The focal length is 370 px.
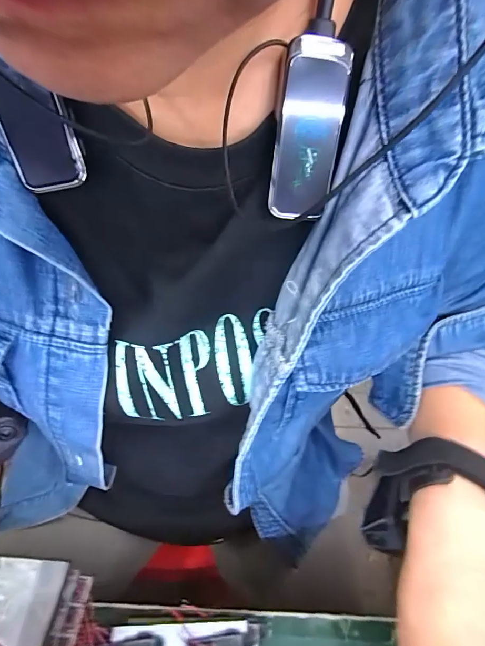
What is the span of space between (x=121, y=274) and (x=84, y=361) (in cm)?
4.9

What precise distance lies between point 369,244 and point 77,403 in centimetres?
16.5

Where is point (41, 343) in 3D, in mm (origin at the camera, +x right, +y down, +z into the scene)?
(-100, 10, 186)

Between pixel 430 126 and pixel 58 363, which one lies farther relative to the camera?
pixel 58 363

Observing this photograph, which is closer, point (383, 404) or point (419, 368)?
point (419, 368)

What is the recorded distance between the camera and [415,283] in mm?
205

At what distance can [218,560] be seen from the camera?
0.468 metres

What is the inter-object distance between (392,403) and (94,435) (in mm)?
230

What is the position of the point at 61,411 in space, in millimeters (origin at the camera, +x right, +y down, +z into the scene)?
(-98, 48, 202)

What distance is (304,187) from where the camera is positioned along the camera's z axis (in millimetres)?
157

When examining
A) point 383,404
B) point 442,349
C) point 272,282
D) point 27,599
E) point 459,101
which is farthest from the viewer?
point 383,404

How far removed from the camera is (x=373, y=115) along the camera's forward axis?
14.2cm

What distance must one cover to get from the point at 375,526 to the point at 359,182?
0.233 meters

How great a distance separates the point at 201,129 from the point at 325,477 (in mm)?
415

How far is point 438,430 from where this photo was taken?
0.275 metres

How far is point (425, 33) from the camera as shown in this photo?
0.127 meters

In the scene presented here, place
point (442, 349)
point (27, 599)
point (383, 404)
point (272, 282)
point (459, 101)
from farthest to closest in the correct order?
point (383, 404) > point (442, 349) > point (27, 599) > point (272, 282) > point (459, 101)

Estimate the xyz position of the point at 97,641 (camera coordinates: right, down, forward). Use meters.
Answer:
(-0.087, 0.191, 0.225)

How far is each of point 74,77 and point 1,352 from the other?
144 millimetres

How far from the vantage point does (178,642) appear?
223 millimetres

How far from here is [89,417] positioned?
203 mm

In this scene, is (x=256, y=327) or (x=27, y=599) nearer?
(x=256, y=327)

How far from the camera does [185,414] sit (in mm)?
221
